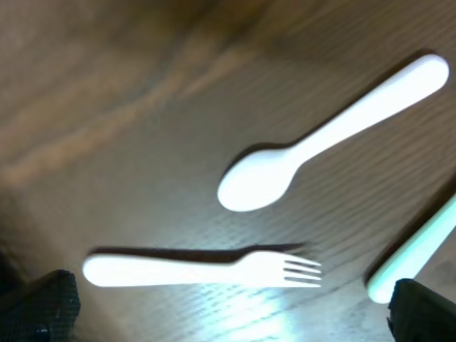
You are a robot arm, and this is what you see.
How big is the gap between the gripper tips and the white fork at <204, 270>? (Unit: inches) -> 5.6
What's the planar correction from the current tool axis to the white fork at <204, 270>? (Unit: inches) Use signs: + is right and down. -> (-0.7, 3.3)
